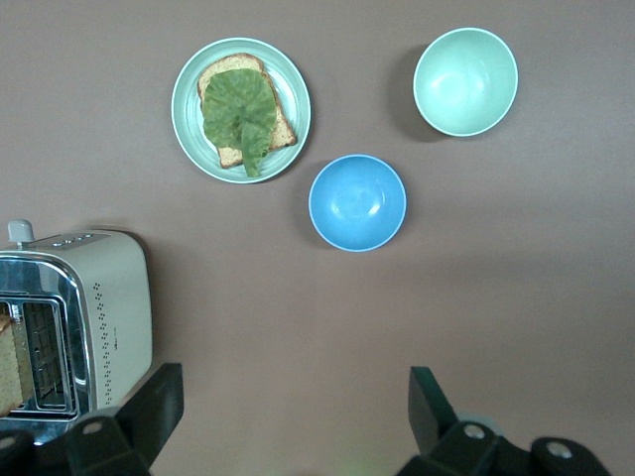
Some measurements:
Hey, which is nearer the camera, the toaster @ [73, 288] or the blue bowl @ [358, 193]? the toaster
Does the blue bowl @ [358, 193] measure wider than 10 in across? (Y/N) N
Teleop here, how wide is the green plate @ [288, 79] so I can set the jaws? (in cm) roughly 19.8 cm
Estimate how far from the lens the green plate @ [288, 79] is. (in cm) roughly 54.5 cm
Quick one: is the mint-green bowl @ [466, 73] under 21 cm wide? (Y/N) Y
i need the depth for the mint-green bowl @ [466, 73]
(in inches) roughly 21.0 in
